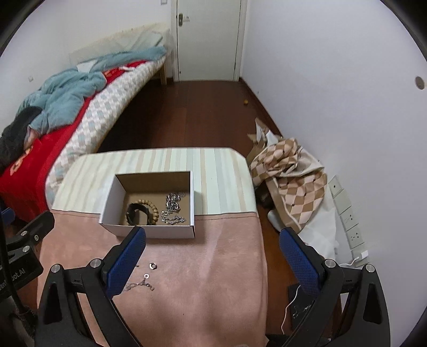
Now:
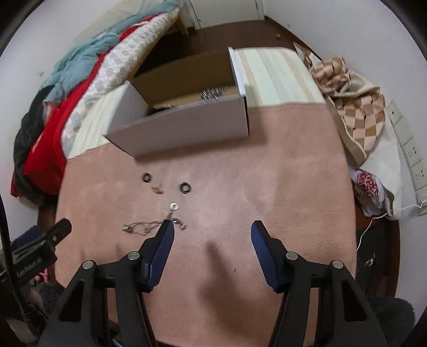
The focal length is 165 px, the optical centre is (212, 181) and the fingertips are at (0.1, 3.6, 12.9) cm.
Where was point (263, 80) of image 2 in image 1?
[212, 188]
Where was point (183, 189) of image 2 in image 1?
[152, 267]
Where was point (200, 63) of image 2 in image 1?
[169, 176]
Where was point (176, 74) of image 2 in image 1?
[151, 180]
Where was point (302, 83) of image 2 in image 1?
[241, 193]
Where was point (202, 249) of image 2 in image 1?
[163, 302]
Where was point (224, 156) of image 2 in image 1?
[177, 249]
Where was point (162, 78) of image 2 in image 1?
[140, 180]
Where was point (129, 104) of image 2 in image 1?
[114, 197]
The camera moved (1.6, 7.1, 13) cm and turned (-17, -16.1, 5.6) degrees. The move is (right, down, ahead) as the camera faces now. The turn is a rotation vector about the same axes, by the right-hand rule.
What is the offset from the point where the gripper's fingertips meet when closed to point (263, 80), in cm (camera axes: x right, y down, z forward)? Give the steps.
In image 1: (212, 188)
Lens distortion: too large to triangulate
Estimated depth ≈ 23.0 cm
Right of the camera ≈ 8.5 cm
Down from the camera ≈ -17.0 cm
Offset = (right, down, depth) − fingertips = (8.5, -17.0, 23.0) − (0.1, 3.6, 12.9) = (8.4, -20.6, 10.1) cm
If I closed now, would that point be between the fingertips? no
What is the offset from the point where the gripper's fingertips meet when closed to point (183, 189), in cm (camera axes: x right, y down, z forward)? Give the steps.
In image 1: (152, 267)
Lens distortion: too large to triangulate
Estimated depth ≈ 19.7 cm
Right of the camera = (x − centre x) × depth / focal length = (183 − 212) × 19.7 / 165 = -3.5 cm
Down from the camera = (y − centre y) × depth / focal length = (189 − 181) × 19.7 / 165 = 1.0 cm
Offset = (right, down, depth) − fingertips = (-3.5, 1.0, 19.7) − (0.1, 3.6, 12.9) = (-3.6, -2.6, 6.8) cm
If I closed now, would that point be between the fingertips? no
